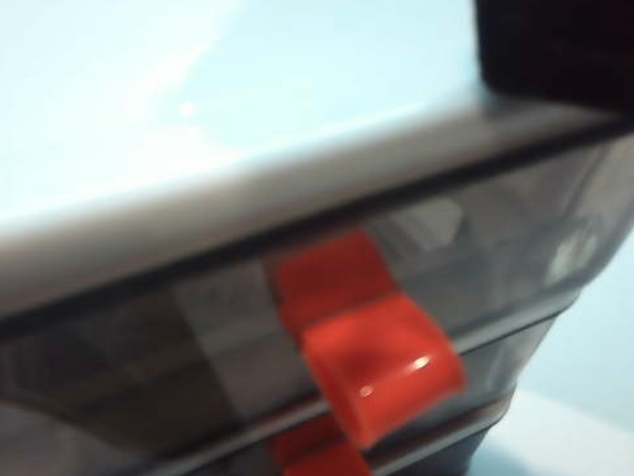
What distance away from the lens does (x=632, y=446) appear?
7.98 inches

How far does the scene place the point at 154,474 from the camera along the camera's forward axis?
85 mm

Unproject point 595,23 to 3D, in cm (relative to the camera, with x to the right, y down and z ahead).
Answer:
(2.5, -1.9, 5.5)

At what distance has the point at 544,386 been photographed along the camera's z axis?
218mm

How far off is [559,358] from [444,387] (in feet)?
0.581

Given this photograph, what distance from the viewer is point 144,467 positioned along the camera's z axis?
8.2cm

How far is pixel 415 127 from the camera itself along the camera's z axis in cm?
6.1

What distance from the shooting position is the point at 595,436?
20.5cm

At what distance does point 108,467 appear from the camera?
0.078 meters

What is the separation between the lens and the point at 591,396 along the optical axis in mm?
216

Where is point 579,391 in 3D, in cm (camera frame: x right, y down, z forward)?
(9.6, 5.7, 21.7)

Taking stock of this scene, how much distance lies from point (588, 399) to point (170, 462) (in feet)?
0.587

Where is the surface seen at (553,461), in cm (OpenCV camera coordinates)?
(8.0, 7.6, 19.8)

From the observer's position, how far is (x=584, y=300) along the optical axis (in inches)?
9.69
